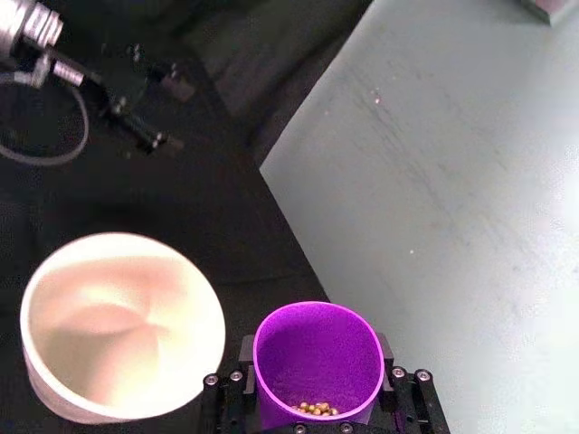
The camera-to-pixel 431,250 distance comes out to 72 cm.
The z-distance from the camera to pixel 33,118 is 39 cm.
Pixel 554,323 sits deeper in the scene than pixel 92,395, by 33 cm.
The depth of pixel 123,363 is 28 cm.
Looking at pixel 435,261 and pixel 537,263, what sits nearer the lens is pixel 537,263.
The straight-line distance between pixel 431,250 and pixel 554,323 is 23 cm.
